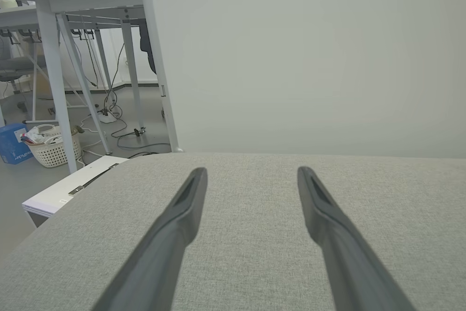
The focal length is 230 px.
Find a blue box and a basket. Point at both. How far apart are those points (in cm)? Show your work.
Blue box: pixel (8, 144), depth ~ 129.9 cm
Basket: pixel (52, 146), depth ~ 121.6 cm
Difference across the image ~ 36.0 cm
Depth difference = 129.9 - 121.6 = 8.3 cm
Total distance = sqrt(difference across the image**2 + depth difference**2) = sqrt(36.0**2 + 8.3**2) = 36.9 cm
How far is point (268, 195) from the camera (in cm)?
34.7
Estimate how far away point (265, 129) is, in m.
0.710
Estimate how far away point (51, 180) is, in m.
1.178
